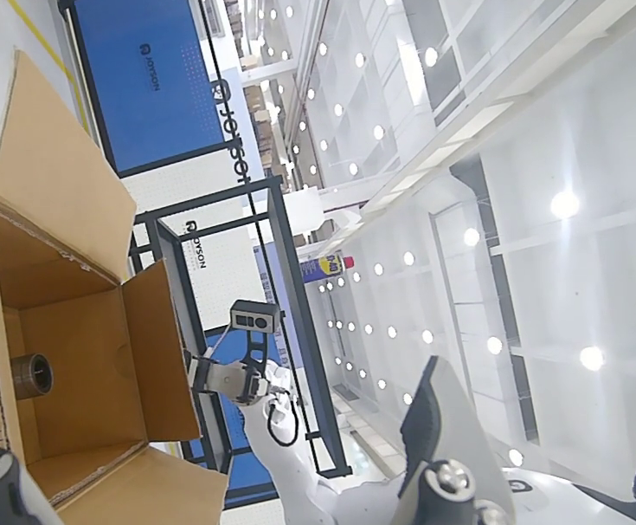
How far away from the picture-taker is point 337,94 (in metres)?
6.358

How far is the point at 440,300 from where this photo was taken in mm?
6026

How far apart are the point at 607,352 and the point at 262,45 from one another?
17.280ft

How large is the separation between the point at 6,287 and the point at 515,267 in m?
5.567

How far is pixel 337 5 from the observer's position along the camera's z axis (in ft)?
18.831

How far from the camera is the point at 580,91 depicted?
4506mm

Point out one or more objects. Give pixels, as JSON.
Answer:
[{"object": "dark ring", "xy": [33, 375]}]

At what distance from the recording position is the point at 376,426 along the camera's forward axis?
6418mm

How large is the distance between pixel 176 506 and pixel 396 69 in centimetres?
574.2

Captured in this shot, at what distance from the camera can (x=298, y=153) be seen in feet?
20.649

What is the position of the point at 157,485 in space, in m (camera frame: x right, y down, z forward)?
(-0.158, 0.223, 0.367)

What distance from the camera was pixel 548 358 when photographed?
5.030 metres

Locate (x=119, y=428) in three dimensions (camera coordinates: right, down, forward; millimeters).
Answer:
(-266, 221, 499)

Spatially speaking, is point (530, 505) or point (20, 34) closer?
point (530, 505)

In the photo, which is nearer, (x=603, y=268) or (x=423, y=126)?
(x=603, y=268)

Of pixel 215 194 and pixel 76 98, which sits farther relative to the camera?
pixel 76 98

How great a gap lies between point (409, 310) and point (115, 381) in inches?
251.14

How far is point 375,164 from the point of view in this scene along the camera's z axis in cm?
623.8
